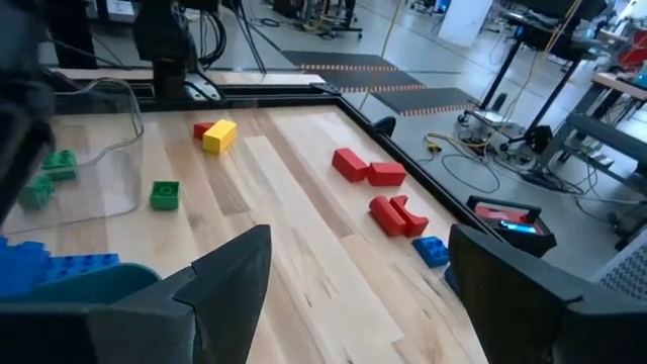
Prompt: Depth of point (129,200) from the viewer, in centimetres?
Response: Approx. 39.9 centimetres.

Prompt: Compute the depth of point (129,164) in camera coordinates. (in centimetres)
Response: Approx. 36.6 centimetres.

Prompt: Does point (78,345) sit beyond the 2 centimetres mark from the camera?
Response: Yep.

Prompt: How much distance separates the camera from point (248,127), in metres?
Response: Approx. 0.630 metres.

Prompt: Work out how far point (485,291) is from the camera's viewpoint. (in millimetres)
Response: Approx. 85 millimetres.

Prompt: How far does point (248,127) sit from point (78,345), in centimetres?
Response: Approx. 62.0 centimetres.

